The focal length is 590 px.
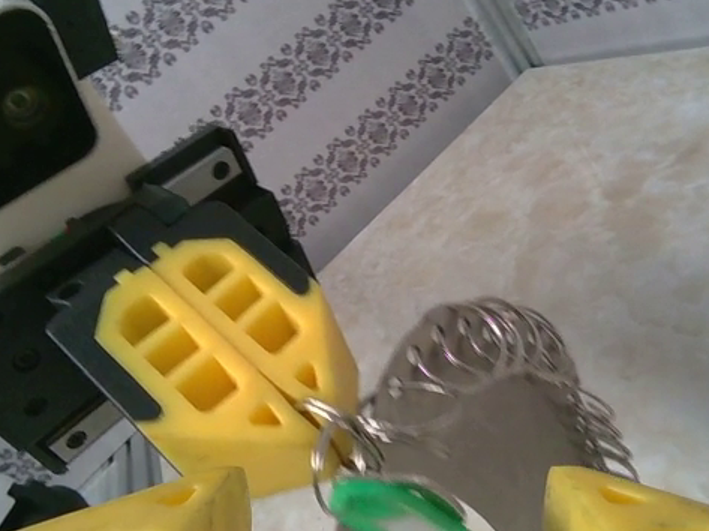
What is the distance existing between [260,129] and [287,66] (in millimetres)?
88

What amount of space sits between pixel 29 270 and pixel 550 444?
0.439ft

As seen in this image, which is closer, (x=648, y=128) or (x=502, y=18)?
(x=648, y=128)

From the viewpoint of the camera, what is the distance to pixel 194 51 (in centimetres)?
72.5

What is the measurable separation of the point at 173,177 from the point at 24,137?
5.1 cm

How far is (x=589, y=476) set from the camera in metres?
0.082

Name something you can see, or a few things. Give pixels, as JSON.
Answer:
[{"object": "keyring", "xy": [499, 323]}]

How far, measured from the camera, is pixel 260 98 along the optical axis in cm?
76.5

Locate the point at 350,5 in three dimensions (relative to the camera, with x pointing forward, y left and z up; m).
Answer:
(0.780, 0.005, 0.342)

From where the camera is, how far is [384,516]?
11.1 cm

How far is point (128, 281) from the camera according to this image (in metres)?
0.143

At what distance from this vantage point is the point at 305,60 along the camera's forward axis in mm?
775

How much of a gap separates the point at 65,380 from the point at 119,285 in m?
0.043

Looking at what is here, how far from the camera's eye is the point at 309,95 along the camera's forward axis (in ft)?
2.579

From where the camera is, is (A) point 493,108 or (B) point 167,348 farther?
(A) point 493,108

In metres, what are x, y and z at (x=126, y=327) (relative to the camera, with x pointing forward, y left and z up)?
(0.137, 0.052, -0.014)

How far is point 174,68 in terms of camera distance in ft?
2.367

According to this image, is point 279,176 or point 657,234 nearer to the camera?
point 657,234
